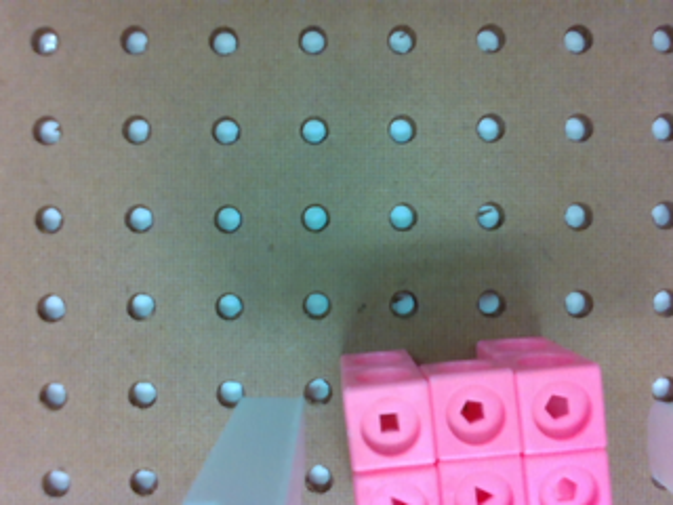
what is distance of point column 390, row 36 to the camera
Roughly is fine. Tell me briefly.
Looking through the camera, point column 390, row 36 is about 19 centimeters away.
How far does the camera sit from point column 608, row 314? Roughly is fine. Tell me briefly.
In camera coordinates, point column 608, row 314 has a depth of 19 centimeters.
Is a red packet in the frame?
no
